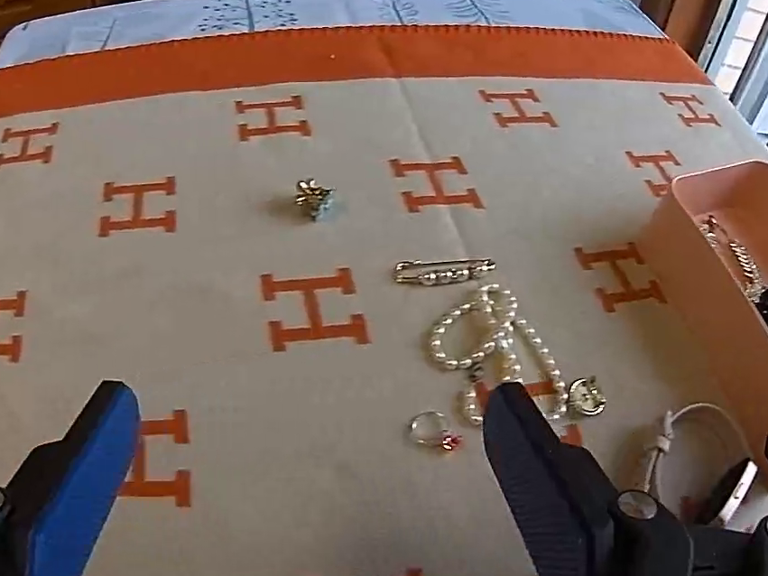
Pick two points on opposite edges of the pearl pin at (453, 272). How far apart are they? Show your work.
Physical size ≈ 5.2 cm
Opposite edges: (392, 274), (490, 271)
Size in the image = sqrt((490 - 392)^2 + (274 - 271)^2) = 98 px
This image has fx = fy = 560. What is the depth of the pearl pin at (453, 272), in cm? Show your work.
Distance = focal length * physical size / size in the image = 560 * 5.2 / 98 = 29.7 cm
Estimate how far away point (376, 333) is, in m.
0.259
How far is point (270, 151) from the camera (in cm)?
33.9
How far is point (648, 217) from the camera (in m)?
0.301
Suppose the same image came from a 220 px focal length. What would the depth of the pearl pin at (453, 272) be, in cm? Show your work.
Distance = focal length * physical size / size in the image = 220 * 5.2 / 98 = 11.7 cm
